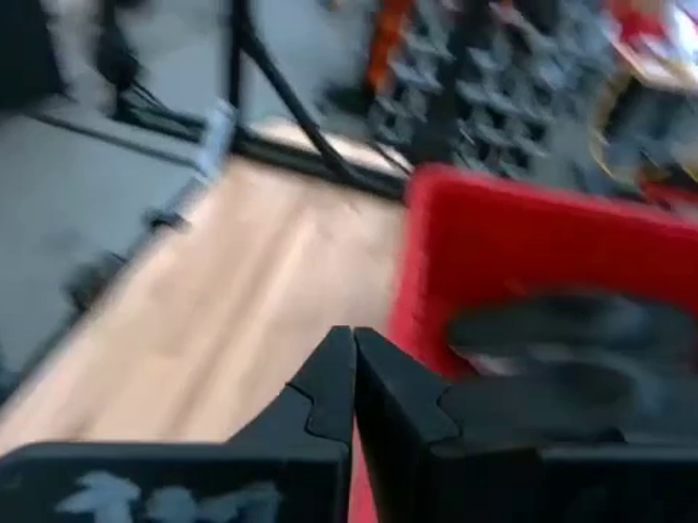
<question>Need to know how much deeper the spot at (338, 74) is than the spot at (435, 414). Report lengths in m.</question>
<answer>3.08</answer>
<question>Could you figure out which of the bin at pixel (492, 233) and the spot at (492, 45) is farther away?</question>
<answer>spot at (492, 45)</answer>
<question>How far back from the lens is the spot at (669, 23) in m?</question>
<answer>2.25</answer>
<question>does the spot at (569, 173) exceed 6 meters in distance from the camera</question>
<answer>No</answer>
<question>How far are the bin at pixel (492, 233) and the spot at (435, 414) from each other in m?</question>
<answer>0.58</answer>
